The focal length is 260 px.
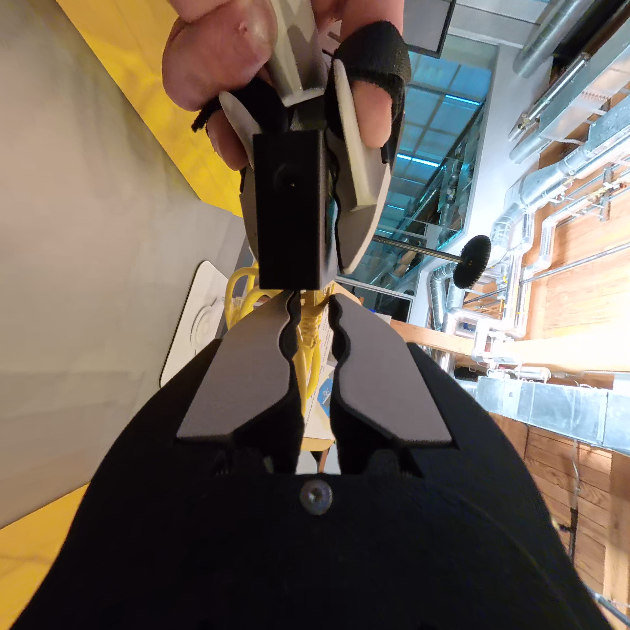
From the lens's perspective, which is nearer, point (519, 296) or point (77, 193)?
point (77, 193)

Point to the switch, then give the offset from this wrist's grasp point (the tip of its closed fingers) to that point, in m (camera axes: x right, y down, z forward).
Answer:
(289, 211), offset (-0.009, -0.026, -0.050)

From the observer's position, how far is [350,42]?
103 millimetres

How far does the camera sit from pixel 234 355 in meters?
0.086

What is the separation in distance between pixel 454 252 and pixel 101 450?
4118 millimetres

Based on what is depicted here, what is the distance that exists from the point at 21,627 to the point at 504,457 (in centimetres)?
8.9

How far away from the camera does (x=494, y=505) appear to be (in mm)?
52

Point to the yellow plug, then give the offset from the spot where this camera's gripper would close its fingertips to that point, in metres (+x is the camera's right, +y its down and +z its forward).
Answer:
(312, 317), offset (-0.002, 0.011, -0.010)

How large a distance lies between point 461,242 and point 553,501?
2.869m

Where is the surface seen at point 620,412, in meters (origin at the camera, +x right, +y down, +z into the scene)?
(1.638, 0.523, 1.415)

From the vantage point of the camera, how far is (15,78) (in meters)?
0.159

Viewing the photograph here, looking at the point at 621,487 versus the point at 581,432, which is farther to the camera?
the point at 621,487

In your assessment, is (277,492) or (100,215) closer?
(277,492)

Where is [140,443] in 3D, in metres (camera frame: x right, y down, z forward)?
(-0.040, 0.030, 0.061)

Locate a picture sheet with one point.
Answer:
(324, 392)

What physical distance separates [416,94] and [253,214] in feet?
21.212

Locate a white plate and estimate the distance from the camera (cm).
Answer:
[191, 327], 45.9 cm

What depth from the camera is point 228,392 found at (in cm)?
7.4

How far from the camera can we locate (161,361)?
1.315 feet

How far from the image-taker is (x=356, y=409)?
69 millimetres

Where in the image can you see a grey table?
(68, 238)

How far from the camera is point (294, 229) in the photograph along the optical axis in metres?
0.094
